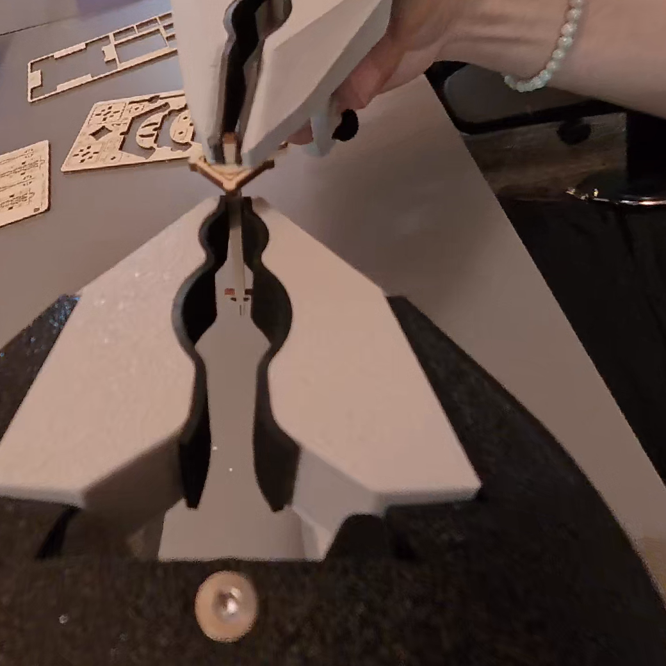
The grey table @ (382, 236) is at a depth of 27.5 cm.
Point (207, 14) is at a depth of 11.8 cm.
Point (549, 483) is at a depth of 7.6 cm.
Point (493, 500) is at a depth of 7.3 cm.
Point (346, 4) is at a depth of 11.9 cm.
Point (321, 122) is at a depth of 14.7 cm.
